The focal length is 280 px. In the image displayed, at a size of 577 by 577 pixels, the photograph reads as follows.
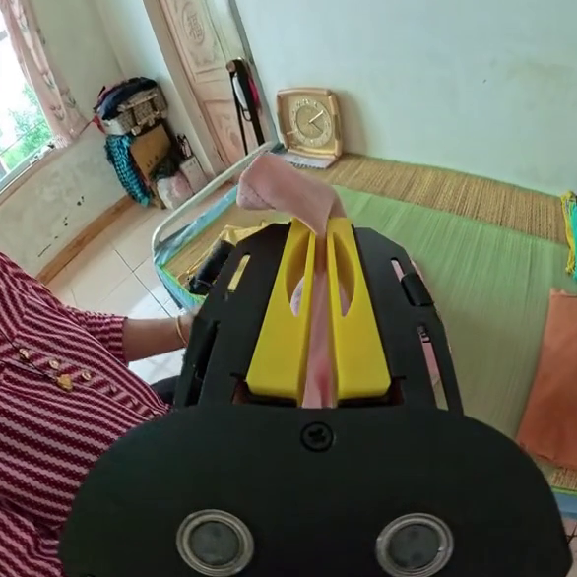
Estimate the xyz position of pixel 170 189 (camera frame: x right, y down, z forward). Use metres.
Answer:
(-1.337, -1.037, 2.805)

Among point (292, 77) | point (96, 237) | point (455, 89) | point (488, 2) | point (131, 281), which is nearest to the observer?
point (488, 2)

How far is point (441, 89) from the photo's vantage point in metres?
0.884

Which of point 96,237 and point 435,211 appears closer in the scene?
point 435,211

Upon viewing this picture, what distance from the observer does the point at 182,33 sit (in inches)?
62.67

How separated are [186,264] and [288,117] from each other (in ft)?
3.573

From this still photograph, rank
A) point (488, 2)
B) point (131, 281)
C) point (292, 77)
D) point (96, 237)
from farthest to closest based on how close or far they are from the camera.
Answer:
point (96, 237)
point (131, 281)
point (292, 77)
point (488, 2)

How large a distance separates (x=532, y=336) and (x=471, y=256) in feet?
1.259

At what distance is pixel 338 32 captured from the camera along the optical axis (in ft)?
3.066

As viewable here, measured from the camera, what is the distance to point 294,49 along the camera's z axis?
3.778ft

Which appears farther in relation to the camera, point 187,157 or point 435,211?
point 187,157

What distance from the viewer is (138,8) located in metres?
1.479

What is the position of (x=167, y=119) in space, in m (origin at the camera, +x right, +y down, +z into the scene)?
(-1.430, -1.812, 2.581)

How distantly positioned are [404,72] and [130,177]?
3.086m

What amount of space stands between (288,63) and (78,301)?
2889mm

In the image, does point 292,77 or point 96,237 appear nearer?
point 292,77

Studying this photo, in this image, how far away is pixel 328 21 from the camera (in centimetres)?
91.0

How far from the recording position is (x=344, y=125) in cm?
139.3

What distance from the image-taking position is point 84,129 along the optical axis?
2.500 m

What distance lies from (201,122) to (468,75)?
250.3 centimetres

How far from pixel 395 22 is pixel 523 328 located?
4.347 ft

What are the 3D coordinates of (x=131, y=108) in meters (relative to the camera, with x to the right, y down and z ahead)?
(-1.616, -1.643, 2.097)

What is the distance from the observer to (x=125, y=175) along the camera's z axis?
9.437 ft
